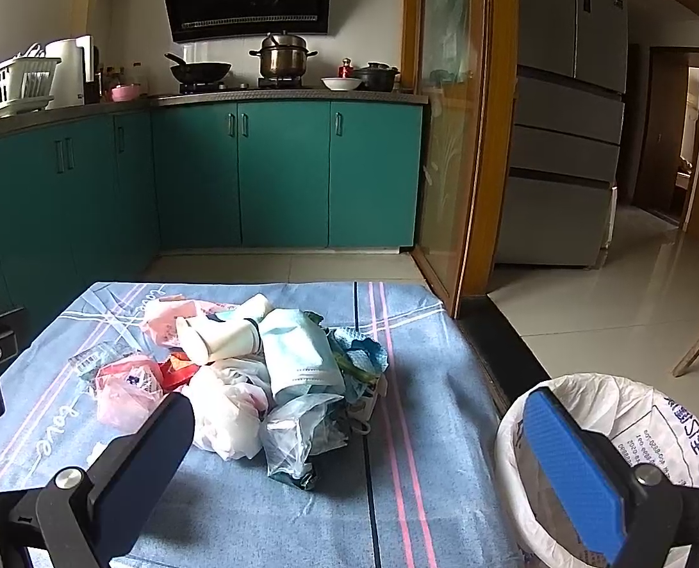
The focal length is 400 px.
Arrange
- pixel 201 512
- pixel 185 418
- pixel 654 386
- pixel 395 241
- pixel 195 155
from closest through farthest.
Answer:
pixel 185 418 → pixel 201 512 → pixel 654 386 → pixel 195 155 → pixel 395 241

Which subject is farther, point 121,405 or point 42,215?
point 42,215

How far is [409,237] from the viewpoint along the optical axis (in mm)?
1946

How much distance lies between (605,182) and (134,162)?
7.412 feet

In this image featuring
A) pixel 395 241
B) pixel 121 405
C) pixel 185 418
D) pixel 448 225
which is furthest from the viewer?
pixel 395 241

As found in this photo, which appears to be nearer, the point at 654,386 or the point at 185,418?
the point at 185,418

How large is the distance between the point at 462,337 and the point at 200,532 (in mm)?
312

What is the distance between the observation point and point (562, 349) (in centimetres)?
125.6

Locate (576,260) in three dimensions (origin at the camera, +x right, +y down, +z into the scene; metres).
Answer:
(1.221, -0.127, 1.872)

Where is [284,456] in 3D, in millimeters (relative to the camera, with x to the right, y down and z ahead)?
(-47, 123, 260)

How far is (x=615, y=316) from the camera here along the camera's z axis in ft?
4.807

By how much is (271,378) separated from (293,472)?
7.8 cm

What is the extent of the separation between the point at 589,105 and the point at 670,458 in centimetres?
178.2

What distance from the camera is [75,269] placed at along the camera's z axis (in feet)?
3.450

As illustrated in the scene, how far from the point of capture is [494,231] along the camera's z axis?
4.884ft

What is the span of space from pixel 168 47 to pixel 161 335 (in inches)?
85.82

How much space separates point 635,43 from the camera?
10.131 feet

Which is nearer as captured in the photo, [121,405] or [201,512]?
[201,512]

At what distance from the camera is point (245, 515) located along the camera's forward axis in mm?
234

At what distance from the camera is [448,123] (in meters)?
1.433

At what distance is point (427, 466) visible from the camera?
0.280m

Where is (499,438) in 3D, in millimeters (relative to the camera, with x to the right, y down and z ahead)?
(133, 139, 316)

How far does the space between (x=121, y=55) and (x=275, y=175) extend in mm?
1345
